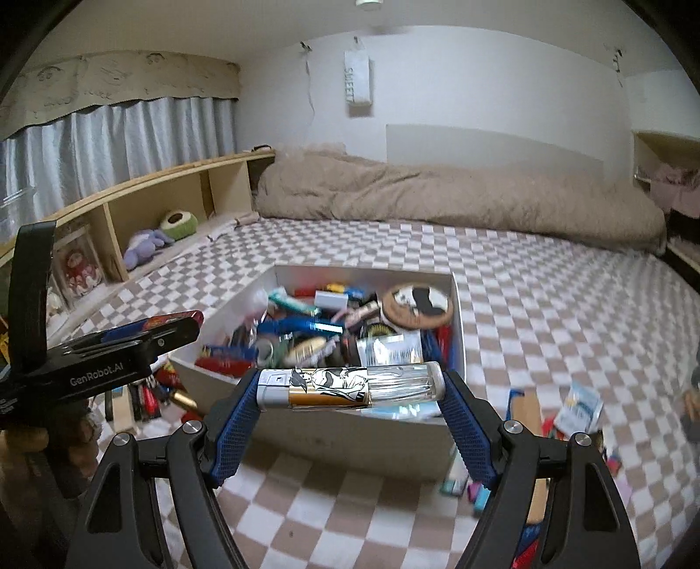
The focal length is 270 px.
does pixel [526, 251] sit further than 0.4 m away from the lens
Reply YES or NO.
YES.
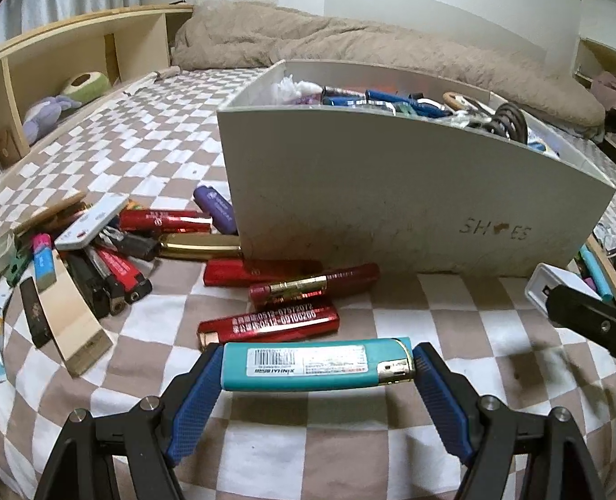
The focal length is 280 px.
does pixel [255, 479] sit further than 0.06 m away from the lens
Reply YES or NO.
YES.
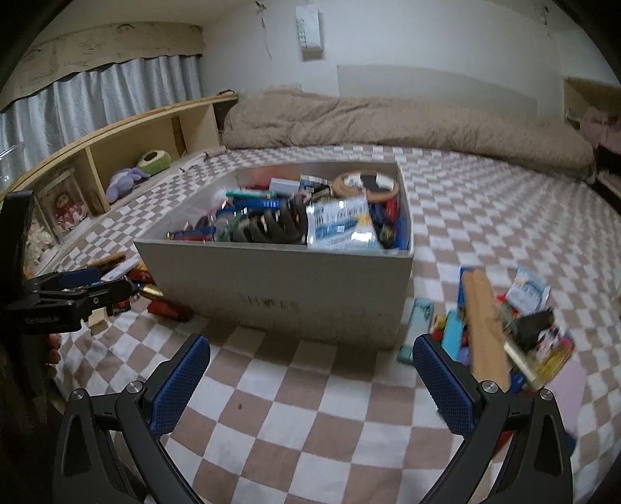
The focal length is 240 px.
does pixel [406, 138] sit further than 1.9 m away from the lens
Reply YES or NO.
NO.
